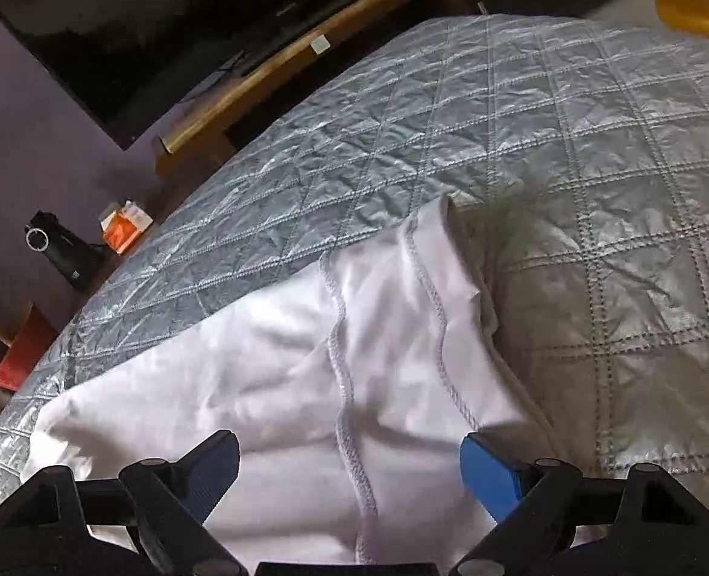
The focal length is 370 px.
From the look of it, pixel (203,462) is 100 mm from the camera.
Measured point to point, the grey quilted bed seen at (619,199) and pixel (252,416) are 192 mm apart.
Between the grey quilted bed seen at (619,199) and pixel (154,472), the one lying at greater depth is the grey quilted bed seen at (619,199).
Along the camera's viewing axis, pixel (570,406) is 106 mm out.
Between pixel (447,502) and pixel (252,416), the nearer to the camera turns out to be pixel (447,502).
Pixel (537,523) and pixel (621,382) differ in depth, and the closer of them is pixel (537,523).
